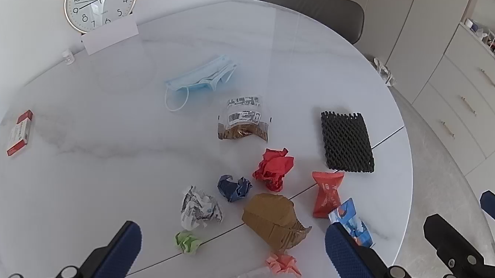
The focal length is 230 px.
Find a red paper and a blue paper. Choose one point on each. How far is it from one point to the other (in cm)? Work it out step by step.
Red paper: pixel (274, 166), depth ≈ 33.4 cm
Blue paper: pixel (233, 191), depth ≈ 33.6 cm
Difference across the image ≈ 7.2 cm
Depth difference = 33.6 - 33.4 = 0.2 cm
Straight-line distance = √(difference across the image² + depth difference²) = √(7.2² + 0.2²) = 7.2 cm
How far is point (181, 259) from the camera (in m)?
0.31
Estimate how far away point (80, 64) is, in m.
0.57
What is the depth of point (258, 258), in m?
0.31
